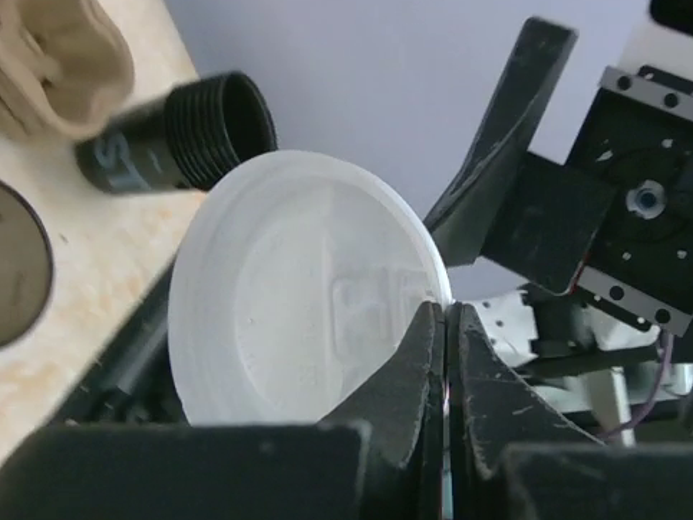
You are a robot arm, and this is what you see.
(1) i need the depth for pixel (372, 354)
Report lengths in centimetres. Number only.
Solution: 16.2
(2) Which of pixel (152, 267) and pixel (676, 81) is at the greater distance from the camera?
Solution: pixel (152, 267)
(3) What's the z-distance of pixel (337, 42) from the camera (centimetres)? Number only.
Solution: 73.1
(4) Give me the range from the camera to pixel (194, 267). Report lengths in centimetres. Number only.
Solution: 17.2
(5) Quick one: depth of pixel (640, 102) (centimetres)? Number only.
Solution: 23.2
